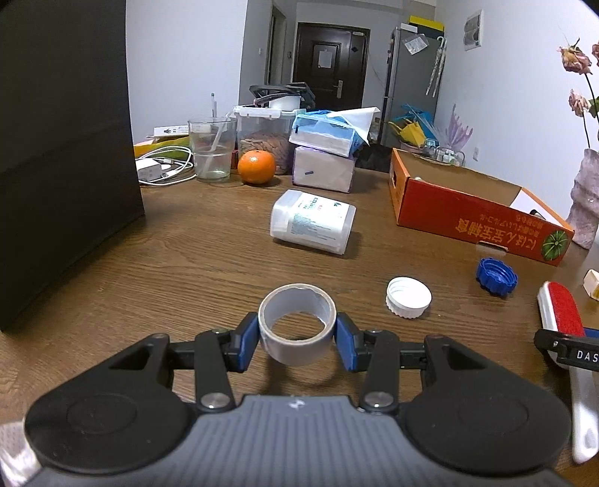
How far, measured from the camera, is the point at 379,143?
2949 mm

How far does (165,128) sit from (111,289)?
435mm

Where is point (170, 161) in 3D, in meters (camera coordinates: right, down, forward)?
(-0.272, -0.189, 0.532)

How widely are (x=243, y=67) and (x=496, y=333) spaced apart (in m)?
2.880

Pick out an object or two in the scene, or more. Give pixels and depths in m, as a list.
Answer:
- orange cardboard box (467, 213): 0.335 m
- white plastic tub (312, 221): 0.282 m
- scalloped blue cap (495, 277): 0.249 m
- wooden table (187, 243): 0.294 m
- ribbed white cap (407, 298): 0.226 m

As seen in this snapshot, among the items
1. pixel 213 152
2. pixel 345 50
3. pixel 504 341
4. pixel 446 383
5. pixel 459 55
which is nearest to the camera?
pixel 446 383

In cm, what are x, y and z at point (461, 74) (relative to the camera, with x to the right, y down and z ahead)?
(141.1, -151.4, 176.1)

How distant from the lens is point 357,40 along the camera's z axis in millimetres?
3512

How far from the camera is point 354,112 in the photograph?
0.447 meters

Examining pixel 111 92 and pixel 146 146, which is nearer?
pixel 111 92

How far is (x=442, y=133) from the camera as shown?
2262 millimetres

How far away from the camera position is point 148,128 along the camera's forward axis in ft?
8.512

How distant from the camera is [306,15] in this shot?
132.75 inches

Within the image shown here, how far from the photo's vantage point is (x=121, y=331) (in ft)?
0.598

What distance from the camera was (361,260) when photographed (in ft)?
0.972

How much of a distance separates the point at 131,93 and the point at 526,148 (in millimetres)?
3585

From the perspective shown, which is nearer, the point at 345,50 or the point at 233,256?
the point at 233,256

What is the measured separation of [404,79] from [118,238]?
10.023 feet
